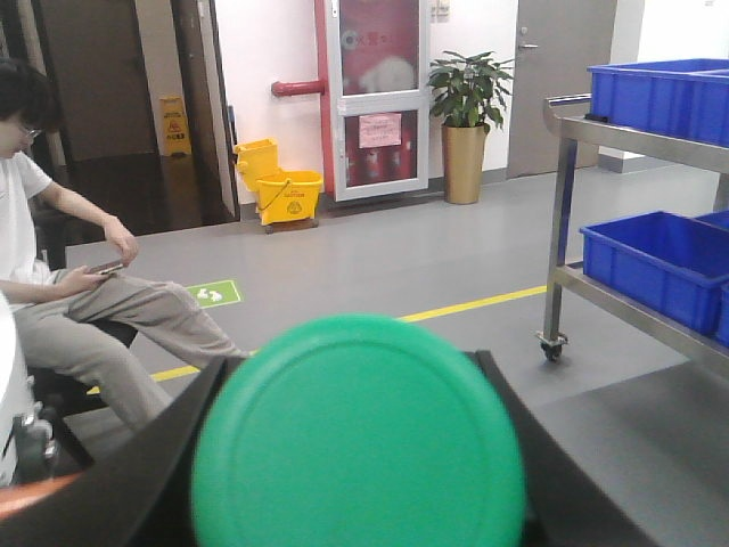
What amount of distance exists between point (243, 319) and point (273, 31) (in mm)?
1883

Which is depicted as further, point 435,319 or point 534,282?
point 534,282

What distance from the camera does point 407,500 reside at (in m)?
0.071

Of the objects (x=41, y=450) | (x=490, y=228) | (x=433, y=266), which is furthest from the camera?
(x=490, y=228)

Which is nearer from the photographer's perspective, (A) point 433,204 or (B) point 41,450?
(B) point 41,450

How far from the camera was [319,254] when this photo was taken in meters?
3.125

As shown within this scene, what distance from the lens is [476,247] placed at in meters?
3.136

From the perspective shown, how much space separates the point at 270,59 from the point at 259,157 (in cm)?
62.3

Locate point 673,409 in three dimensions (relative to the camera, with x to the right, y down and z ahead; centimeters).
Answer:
(101.7, 50.7, 179.3)

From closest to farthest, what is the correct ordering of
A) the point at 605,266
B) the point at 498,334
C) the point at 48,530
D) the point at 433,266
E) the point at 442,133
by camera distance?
the point at 48,530 < the point at 605,266 < the point at 498,334 < the point at 433,266 < the point at 442,133

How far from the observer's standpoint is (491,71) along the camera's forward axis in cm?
354.9

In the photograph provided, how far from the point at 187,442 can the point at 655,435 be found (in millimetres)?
1920

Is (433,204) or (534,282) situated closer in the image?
(534,282)

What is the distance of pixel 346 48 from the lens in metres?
3.434

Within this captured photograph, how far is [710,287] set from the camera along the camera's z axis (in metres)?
1.418

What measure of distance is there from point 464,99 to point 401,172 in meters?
0.619

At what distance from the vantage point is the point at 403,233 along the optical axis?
342.1cm

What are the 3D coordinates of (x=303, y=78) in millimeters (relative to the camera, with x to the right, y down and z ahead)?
(-301, -1081, 3564)

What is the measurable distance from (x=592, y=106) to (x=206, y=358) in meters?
1.381

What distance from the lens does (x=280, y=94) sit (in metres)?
3.503

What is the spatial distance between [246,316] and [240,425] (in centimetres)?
245.7

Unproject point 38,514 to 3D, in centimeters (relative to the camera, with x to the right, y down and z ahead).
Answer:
(-3.7, 3.1, 6.7)

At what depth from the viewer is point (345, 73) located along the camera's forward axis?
348.3cm
